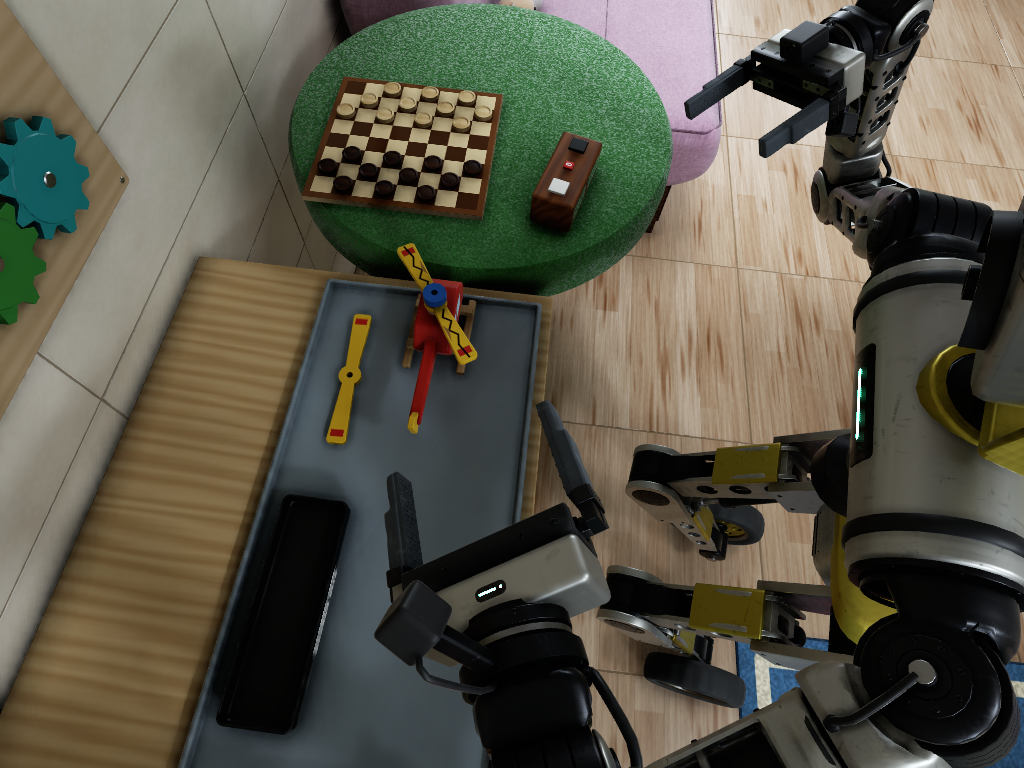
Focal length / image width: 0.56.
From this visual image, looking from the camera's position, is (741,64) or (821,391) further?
(821,391)

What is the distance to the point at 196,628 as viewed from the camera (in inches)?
27.99

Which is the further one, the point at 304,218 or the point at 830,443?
the point at 304,218

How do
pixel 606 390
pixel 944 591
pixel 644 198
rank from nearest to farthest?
1. pixel 944 591
2. pixel 644 198
3. pixel 606 390

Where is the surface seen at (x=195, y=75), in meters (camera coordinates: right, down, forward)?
(-0.479, -0.467, 0.893)

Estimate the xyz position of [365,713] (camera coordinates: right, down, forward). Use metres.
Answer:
(-0.167, 0.376, 0.673)

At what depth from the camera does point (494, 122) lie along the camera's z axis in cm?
106.5

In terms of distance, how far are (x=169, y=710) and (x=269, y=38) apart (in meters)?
1.116

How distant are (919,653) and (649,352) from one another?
54.14 inches

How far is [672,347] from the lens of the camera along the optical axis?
176.2 centimetres

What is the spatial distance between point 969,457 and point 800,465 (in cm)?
54.2

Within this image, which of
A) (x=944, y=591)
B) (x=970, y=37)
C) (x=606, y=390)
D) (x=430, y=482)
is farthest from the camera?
(x=970, y=37)

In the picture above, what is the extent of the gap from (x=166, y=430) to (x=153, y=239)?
0.273m

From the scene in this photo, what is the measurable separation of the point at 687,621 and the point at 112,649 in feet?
2.537

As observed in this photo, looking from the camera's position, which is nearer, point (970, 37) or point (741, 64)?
point (741, 64)

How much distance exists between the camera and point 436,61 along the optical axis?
3.768 feet

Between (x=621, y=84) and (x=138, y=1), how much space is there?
0.798 m

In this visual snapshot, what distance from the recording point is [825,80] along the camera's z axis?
1.921ft

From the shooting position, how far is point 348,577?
738 mm

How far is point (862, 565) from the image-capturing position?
0.465 m

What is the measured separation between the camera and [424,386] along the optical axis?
2.565 feet

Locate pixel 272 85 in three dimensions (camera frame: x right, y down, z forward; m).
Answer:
(-0.464, -0.579, 1.144)

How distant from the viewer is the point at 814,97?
24.75 inches
